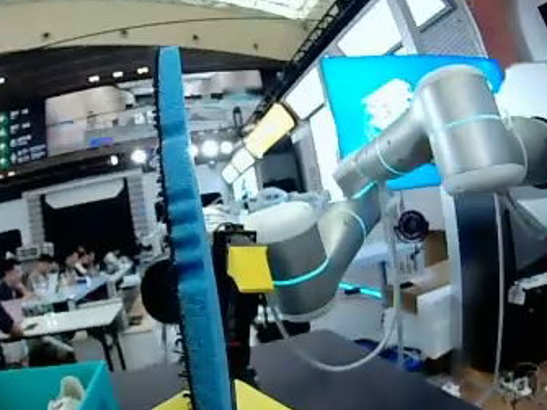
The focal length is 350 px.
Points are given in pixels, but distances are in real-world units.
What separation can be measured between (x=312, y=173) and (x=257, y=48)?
2.511 m

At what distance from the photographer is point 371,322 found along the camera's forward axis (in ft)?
10.407

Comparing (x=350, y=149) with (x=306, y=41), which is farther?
(x=306, y=41)

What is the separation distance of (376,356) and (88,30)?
578.3cm

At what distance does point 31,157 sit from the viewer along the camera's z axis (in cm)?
552.8

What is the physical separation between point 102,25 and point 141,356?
196.10 inches

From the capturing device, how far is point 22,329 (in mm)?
1576

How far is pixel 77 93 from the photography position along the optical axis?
5857 millimetres

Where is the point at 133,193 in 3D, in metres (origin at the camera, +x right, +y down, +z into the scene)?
(-2.630, -0.260, 6.150)

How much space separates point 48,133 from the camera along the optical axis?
5.650 meters

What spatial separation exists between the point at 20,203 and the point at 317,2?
6559mm

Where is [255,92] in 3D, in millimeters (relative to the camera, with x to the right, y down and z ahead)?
(-303, -2215, 6531)

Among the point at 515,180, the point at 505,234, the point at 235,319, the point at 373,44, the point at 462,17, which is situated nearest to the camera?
the point at 235,319

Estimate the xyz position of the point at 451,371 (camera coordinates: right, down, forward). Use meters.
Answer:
(1.199, 1.017, 1.841)

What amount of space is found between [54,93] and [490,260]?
7.350m

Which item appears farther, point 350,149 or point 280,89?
point 280,89

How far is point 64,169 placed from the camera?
578.9cm

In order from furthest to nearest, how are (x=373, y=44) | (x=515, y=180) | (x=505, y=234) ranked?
(x=373, y=44)
(x=505, y=234)
(x=515, y=180)

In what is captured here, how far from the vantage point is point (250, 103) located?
6.516 m

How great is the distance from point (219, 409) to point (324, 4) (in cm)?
613.7

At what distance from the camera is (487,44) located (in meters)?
2.030

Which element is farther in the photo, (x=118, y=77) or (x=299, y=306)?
(x=118, y=77)

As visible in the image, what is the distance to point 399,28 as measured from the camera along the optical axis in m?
1.898
